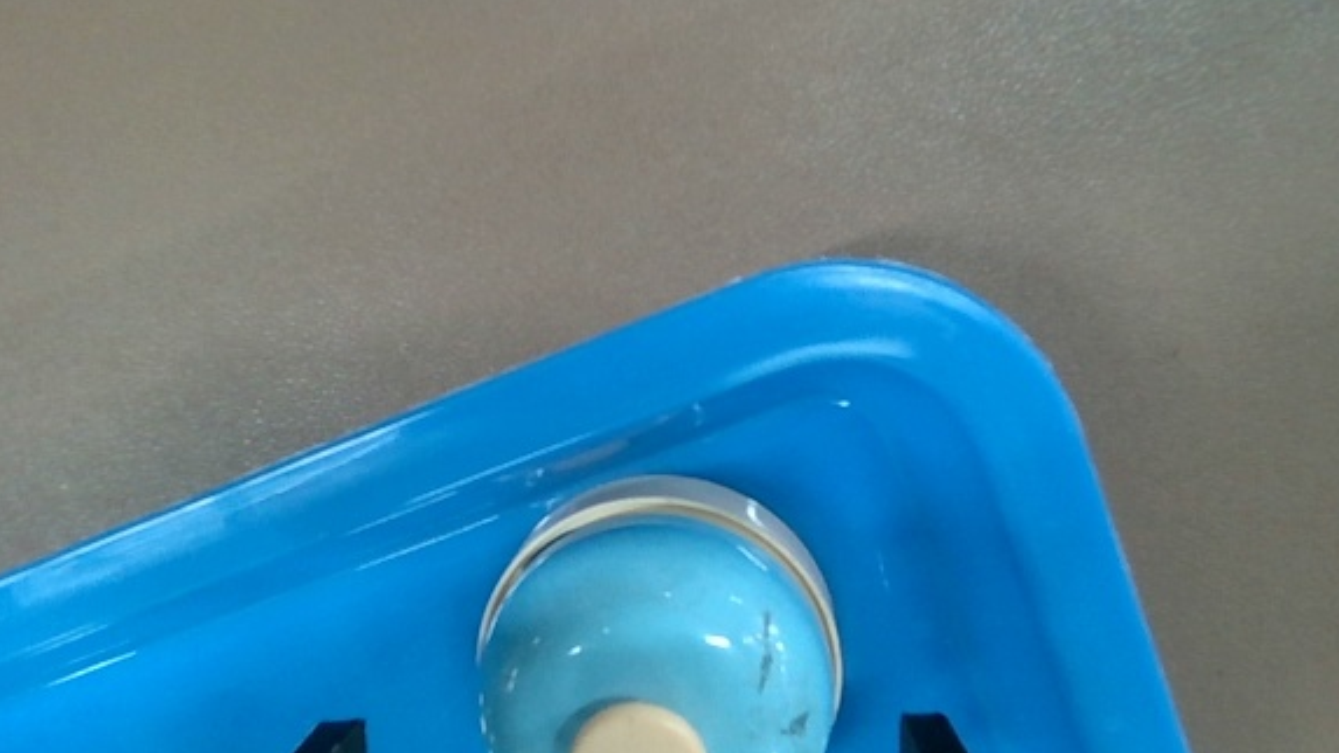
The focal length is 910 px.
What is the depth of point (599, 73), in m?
0.158
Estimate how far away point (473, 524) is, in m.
0.168
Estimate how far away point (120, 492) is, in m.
0.176
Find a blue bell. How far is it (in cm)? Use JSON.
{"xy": [657, 674], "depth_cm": 12.9}
